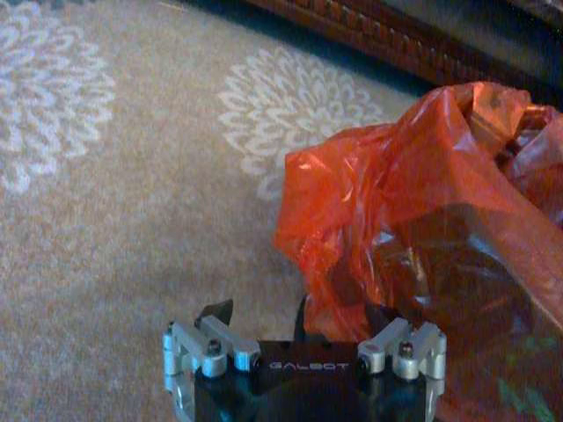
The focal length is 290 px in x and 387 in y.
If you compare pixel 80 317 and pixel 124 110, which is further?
pixel 124 110

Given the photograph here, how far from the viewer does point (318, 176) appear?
230 millimetres

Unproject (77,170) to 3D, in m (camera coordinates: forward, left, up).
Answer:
(0.374, 0.273, 0.043)

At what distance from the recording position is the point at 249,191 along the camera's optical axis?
0.454 metres

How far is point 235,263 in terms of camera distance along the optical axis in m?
0.389

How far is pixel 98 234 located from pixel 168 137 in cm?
15.6

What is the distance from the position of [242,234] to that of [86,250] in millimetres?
189

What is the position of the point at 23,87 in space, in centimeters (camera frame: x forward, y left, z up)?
(40.5, 37.3, 13.6)

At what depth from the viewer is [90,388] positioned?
0.277m

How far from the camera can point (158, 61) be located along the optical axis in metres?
0.519

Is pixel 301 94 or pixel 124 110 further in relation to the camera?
pixel 301 94

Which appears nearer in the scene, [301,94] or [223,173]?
[223,173]

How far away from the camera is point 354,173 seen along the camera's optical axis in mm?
230

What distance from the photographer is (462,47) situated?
0.692 meters

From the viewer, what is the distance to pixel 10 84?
401 mm

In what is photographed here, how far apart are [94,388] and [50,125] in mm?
283

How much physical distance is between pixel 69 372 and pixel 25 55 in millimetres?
380
